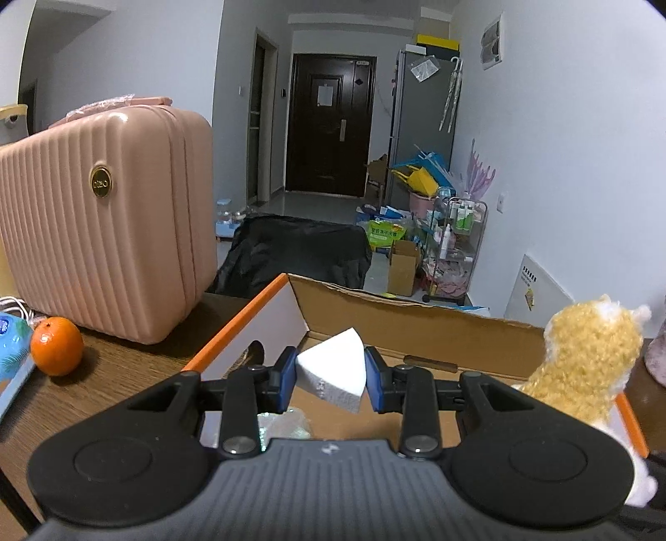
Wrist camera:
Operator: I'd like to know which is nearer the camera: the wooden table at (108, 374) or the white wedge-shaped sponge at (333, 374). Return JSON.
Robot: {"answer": "white wedge-shaped sponge"}
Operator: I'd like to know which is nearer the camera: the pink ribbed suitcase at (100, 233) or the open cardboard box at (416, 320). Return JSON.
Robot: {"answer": "pink ribbed suitcase"}
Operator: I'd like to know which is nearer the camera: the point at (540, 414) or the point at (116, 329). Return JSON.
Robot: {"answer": "point at (540, 414)"}
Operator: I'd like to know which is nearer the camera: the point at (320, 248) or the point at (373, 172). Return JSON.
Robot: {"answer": "point at (320, 248)"}
